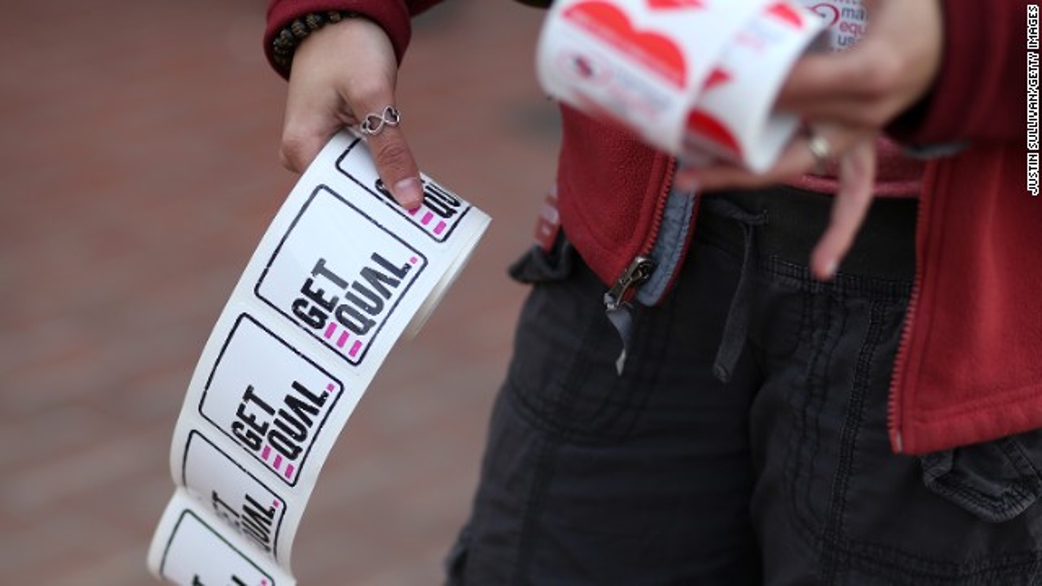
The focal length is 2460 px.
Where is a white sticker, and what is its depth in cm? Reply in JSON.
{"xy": [339, 274], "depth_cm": 161.0}
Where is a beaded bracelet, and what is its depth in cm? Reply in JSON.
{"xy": [302, 33], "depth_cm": 164.8}
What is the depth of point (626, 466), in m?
1.722
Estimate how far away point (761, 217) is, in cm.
156.4
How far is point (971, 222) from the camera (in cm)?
143.5
